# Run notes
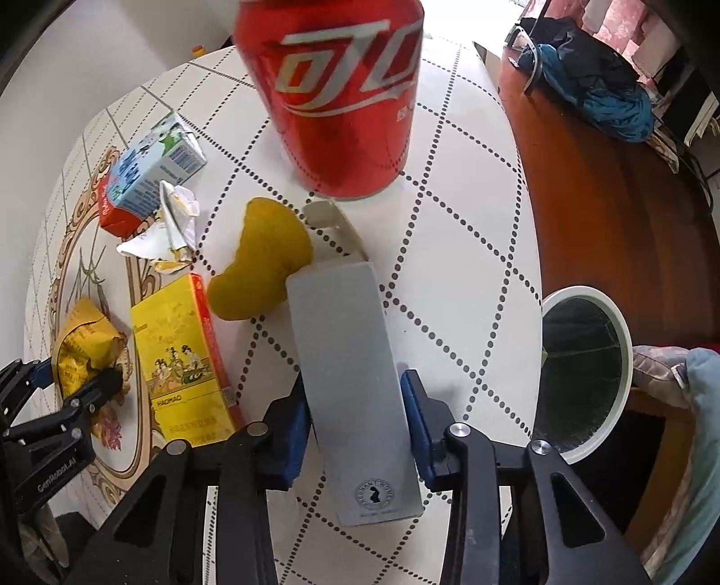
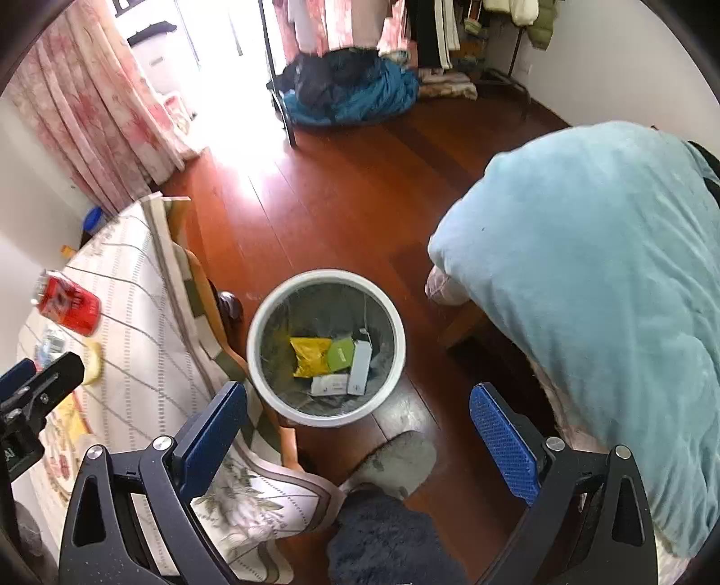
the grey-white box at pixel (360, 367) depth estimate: 534 millimetres
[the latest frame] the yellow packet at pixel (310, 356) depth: 534 millimetres
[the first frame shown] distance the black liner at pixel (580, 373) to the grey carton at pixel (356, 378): 492 millimetres
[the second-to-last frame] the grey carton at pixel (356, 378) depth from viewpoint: 92 millimetres
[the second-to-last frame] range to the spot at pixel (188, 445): 66 millimetres
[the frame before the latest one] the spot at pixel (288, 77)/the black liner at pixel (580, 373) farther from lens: The black liner at pixel (580, 373)
